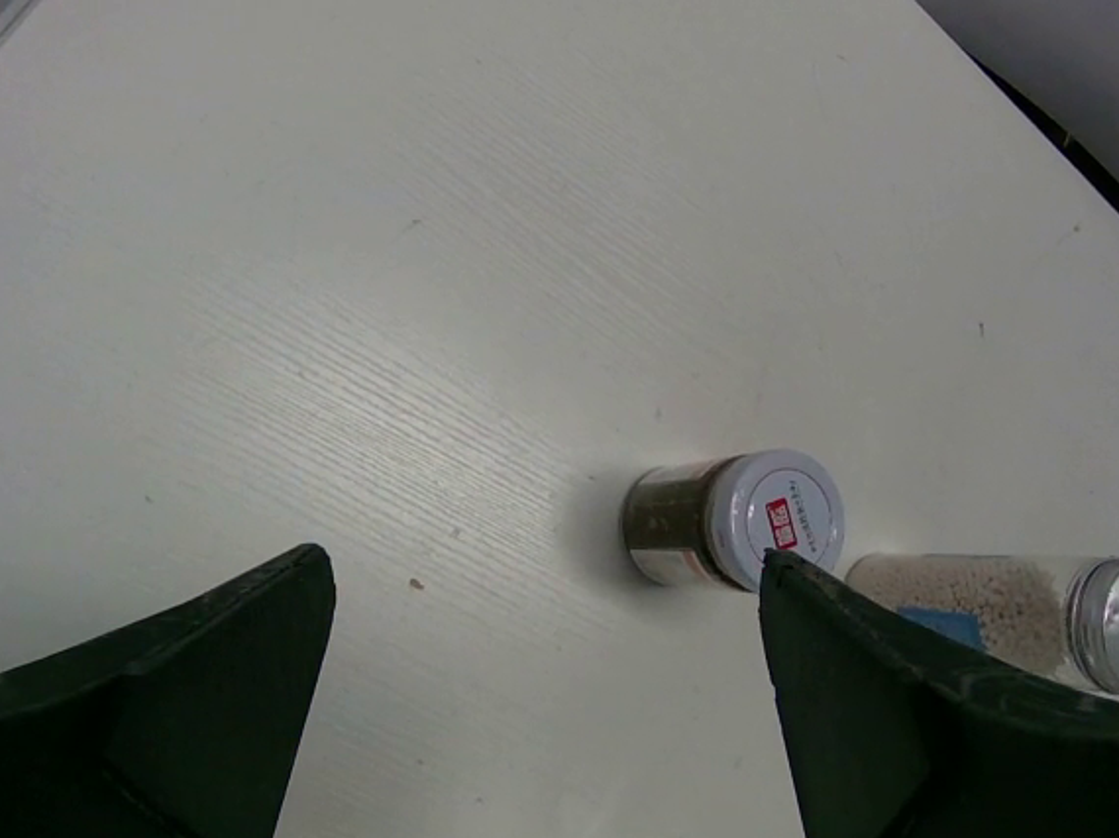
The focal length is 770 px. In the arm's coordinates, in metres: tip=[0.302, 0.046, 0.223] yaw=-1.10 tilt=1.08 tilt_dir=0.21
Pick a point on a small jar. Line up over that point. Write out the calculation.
Small jar: pixel (705, 521)
Going straight down, the gripper lands at: (354, 573)
Error right in the picture ≈ 0.127 m
Error up in the picture ≈ 0.022 m
Picture right, in the arm's axes = (cos(yaw), sin(yaw)) = (cos(-1.10), sin(-1.10)) = (0.454, -0.891)
Picture up, in the arm's axes = (-sin(yaw), cos(yaw)) = (0.891, 0.454)
Move = error right × picture right + error up × picture up = 0.127 × (0.454, -0.891) + 0.022 × (0.891, 0.454) = (0.077, -0.103) m
Target = tip + move = (0.302, 0.046) + (0.077, -0.103) = (0.379, -0.057) m
Distance to move = √(0.077² + (-0.103)²) = 0.129 m
Lined up to begin with (within 0.02 m)? 0.129 ≥ 0.02, so no
